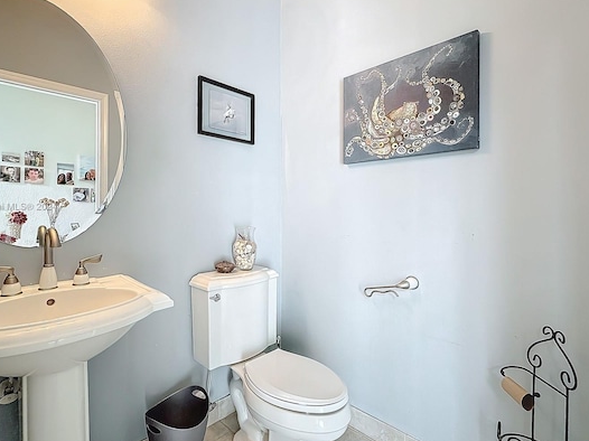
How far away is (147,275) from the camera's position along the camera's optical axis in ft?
4.45

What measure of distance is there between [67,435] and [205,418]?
0.50 m

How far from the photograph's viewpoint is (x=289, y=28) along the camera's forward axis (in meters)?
1.84

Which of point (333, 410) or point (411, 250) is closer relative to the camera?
point (333, 410)

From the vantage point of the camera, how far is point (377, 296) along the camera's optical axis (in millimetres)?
1557

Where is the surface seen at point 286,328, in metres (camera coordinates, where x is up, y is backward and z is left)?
(-0.66, -1.95, 0.06)

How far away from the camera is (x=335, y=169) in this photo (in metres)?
1.69

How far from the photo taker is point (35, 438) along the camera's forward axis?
3.00 ft

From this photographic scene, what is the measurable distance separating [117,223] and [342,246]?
108cm

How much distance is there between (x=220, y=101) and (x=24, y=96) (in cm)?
82

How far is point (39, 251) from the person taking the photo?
1068mm

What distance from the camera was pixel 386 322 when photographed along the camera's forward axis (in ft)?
5.03

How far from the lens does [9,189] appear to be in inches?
39.4

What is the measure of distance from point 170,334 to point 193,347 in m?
0.15

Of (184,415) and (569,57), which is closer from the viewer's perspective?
(569,57)

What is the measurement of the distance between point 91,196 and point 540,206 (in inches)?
64.7

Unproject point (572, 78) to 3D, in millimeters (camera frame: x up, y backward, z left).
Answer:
(458, -1052, -889)

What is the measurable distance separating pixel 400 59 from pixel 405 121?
0.28 meters

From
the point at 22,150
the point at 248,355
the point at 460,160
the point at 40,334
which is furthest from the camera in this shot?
the point at 248,355

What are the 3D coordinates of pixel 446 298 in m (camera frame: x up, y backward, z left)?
(-0.32, -1.36, -0.62)

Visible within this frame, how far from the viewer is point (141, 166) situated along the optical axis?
1311 millimetres

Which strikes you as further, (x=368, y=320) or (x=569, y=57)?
(x=368, y=320)

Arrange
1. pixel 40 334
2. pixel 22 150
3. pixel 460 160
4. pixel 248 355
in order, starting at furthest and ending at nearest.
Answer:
1. pixel 248 355
2. pixel 460 160
3. pixel 22 150
4. pixel 40 334
